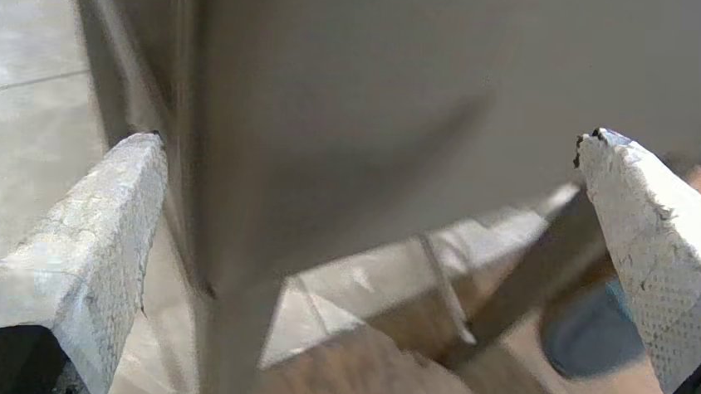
[request] Tell me the distance from the viewpoint to the point at (462,323).
[1] 85.5 cm
[2] 40.4 cm
[reply] 1
[request] Camera-to-point at (46,59) range?
[1] 94.8 cm
[2] 208.5 cm
[3] 43.1 cm
[reply] 1
[request] At what distance from the camera does the point at (638,388) appear?
[1] 86.8 cm
[2] 133.3 cm
[reply] 1
[request] The point at (361,272) — depth?
[1] 86.5 cm
[2] 150.4 cm
[3] 454.9 cm
[4] 261.6 cm
[reply] 1
[request] Please estimate how far the point at (330,331) lies from the point at (638,388).
[1] 32.0 cm
[2] 49.7 cm
[3] 120.0 cm
[4] 77.2 cm
[reply] 2
[request] At what distance from the camera does the point at (272,364) appear?
[1] 20.0 cm
[2] 75.0 cm
[3] 145.1 cm
[4] 38.8 cm
[reply] 2
